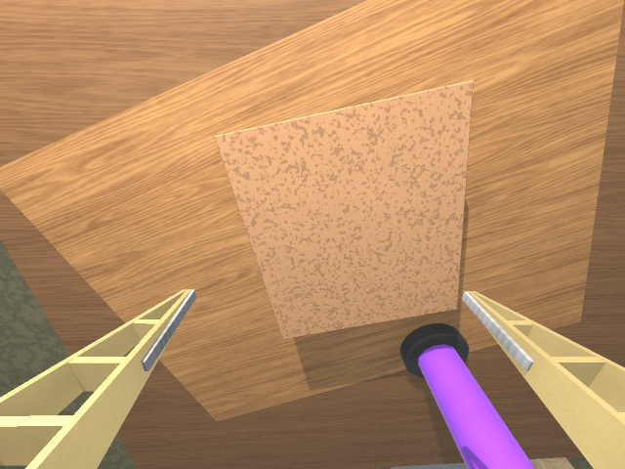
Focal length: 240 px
the box @ x=356, y=208 approach depth from the jaw tips: 113mm
the spot at x=68, y=55 separation from fingertips: 286mm
the box @ x=356, y=208 left/right from fingers: Right 31mm
left or right from the jaws to the spot at x=209, y=9: Left
the spot at x=443, y=101 left or right of hand: Right
Wrist image vertical direction from the tool axis for the spot at x=209, y=9: Up
